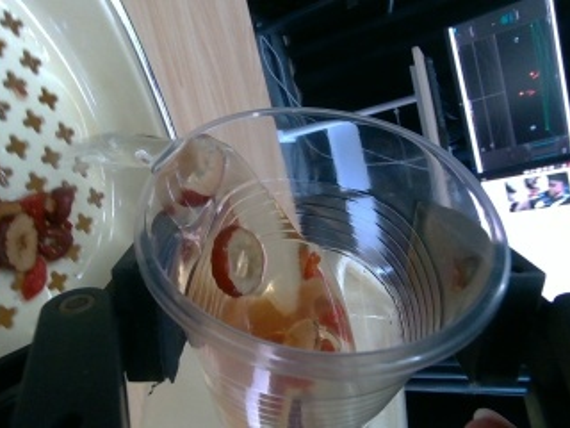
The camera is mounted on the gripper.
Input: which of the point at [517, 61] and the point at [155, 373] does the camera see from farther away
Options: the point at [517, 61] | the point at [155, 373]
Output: the point at [517, 61]
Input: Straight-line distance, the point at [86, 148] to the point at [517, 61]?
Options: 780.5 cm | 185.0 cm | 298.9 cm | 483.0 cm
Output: 185.0 cm
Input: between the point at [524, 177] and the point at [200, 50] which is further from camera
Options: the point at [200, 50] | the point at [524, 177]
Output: the point at [524, 177]
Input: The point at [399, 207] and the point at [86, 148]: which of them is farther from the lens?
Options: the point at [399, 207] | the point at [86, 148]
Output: the point at [86, 148]
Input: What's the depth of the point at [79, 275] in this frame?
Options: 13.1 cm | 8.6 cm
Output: 13.1 cm
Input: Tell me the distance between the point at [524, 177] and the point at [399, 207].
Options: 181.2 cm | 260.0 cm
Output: 181.2 cm
